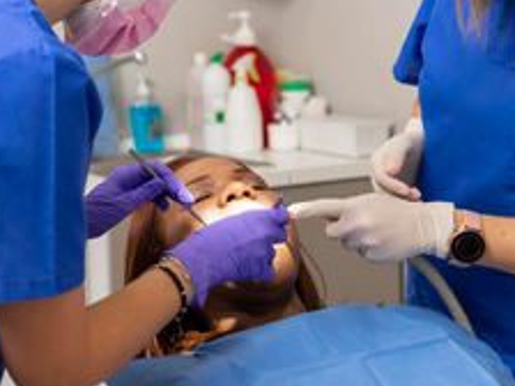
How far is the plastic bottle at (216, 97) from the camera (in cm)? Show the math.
Opposite edges: (216, 54), (216, 153)
Physical span ≈ 23.1 cm
Span in pixels = 153 − 54 = 99 px
Focal length ≈ 1220 px
Distance = focal length × physical span / span in pixels = 1220 × 23.1 / 99 = 284.7 cm
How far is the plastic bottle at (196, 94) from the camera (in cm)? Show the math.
Opposite edges: (198, 52), (192, 148)
Physical span ≈ 23.1 cm
Span in pixels = √((198 − 192)² + (148 − 52)²) = 96 px
Distance = focal length × physical span / span in pixels = 1220 × 23.1 / 96 = 293.6 cm
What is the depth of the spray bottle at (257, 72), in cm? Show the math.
Opposite edges: (240, 11), (266, 147)
Physical span ≈ 33.5 cm
Span in pixels = √((266 − 240)² + (147 − 11)²) = 138 px
Distance = focal length × physical span / span in pixels = 1220 × 33.5 / 138 = 296.2 cm
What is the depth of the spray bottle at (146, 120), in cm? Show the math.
Opposite edges: (143, 76), (148, 155)
Physical span ≈ 18.7 cm
Span in pixels = √((148 − 143)² + (155 − 76)²) = 79 px
Distance = focal length × physical span / span in pixels = 1220 × 18.7 / 79 = 288.8 cm
